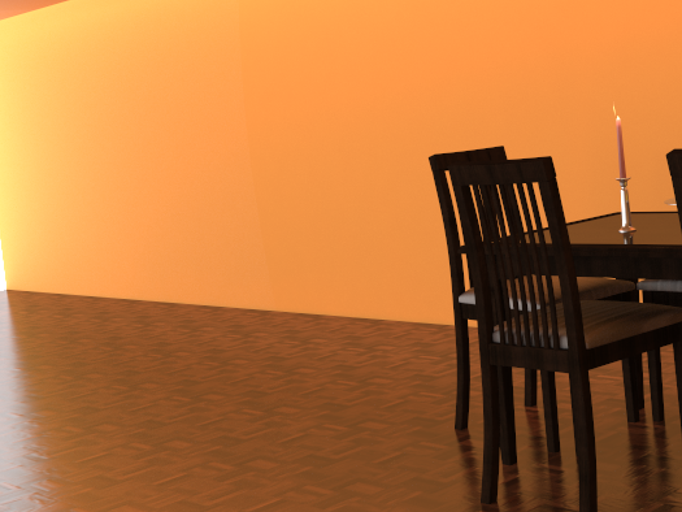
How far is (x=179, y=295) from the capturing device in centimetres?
661

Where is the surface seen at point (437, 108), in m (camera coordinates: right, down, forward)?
(0.41, -0.63, 4.88)

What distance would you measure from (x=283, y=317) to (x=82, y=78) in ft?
7.60

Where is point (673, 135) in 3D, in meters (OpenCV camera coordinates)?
(1.19, -0.43, 4.03)

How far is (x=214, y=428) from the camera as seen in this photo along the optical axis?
3696mm

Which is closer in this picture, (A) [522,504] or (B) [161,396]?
(A) [522,504]

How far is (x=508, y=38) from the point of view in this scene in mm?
4530

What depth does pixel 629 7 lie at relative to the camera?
4082 millimetres

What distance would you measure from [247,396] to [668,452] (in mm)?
1647

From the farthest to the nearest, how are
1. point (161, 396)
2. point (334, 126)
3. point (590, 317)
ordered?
1. point (334, 126)
2. point (161, 396)
3. point (590, 317)

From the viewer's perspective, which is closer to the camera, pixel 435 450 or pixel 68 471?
pixel 435 450

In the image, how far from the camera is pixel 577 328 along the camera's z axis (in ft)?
8.06

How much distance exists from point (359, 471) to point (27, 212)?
5.31 meters

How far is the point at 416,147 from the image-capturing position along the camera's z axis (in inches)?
197

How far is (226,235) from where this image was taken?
20.3 feet

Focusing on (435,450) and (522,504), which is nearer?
(522,504)

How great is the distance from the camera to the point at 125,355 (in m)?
5.16

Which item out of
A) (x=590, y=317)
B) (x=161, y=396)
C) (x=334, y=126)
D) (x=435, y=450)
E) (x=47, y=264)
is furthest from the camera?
(x=47, y=264)

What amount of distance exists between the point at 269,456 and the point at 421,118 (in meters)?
2.10

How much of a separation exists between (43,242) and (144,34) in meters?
1.91

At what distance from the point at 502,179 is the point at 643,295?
89 cm

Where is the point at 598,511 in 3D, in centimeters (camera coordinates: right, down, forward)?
(57, 57, 256)

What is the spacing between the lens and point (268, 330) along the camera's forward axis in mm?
5389
